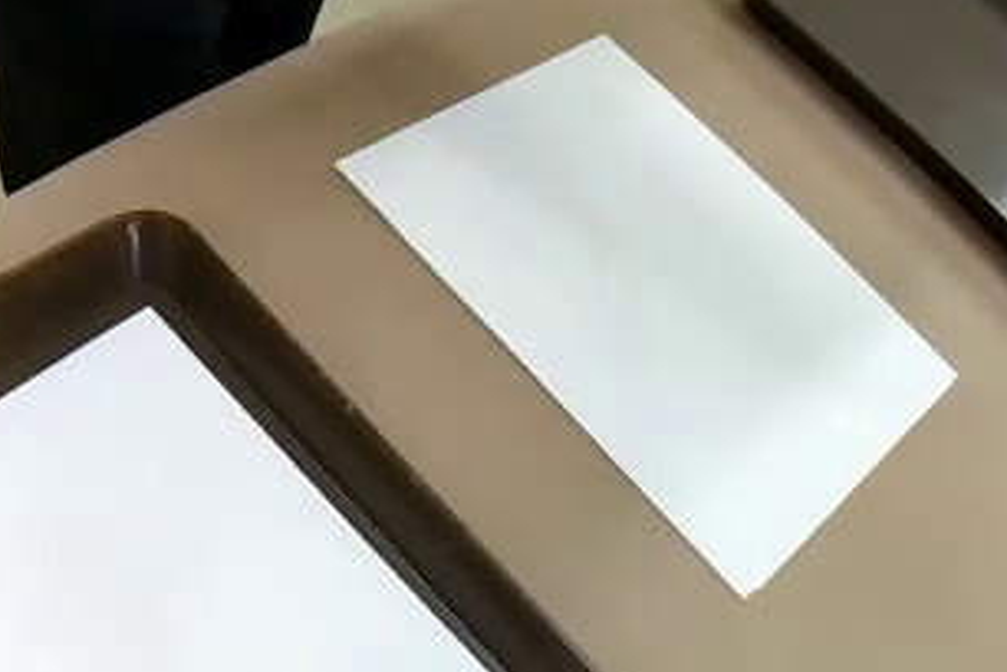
End to end, the sheet at (663, 291) spans about 29cm.
The image puts the sheet at (663, 291) at a depth of 61cm.
